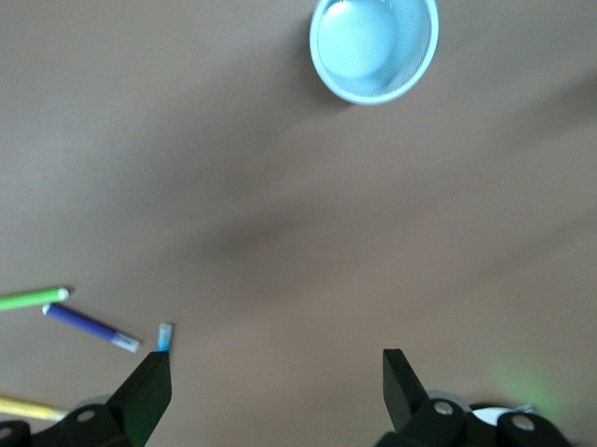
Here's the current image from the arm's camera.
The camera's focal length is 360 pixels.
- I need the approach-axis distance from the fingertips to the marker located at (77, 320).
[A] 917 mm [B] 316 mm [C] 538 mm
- [B] 316 mm
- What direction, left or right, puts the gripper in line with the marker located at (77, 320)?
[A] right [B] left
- [B] left
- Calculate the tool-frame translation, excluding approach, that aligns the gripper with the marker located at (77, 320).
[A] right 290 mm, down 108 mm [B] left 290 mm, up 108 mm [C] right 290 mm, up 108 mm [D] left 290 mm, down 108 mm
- [D] left 290 mm, down 108 mm
